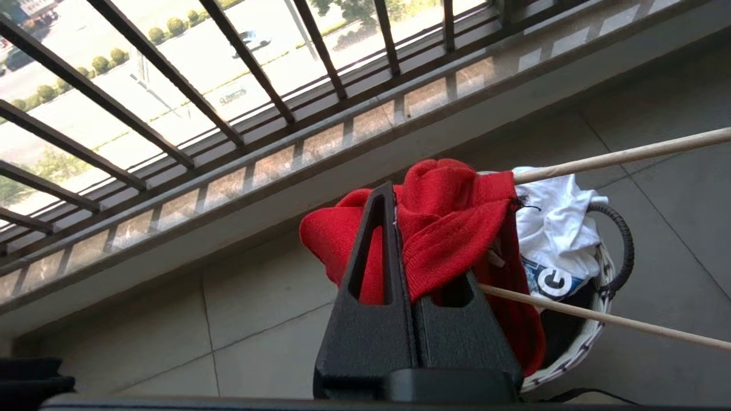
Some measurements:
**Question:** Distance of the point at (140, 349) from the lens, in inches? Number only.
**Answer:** 42.2

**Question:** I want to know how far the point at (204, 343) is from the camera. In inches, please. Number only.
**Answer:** 40.6

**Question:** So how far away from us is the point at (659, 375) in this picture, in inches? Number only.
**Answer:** 30.5

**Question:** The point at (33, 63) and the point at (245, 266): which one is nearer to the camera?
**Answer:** point at (33, 63)

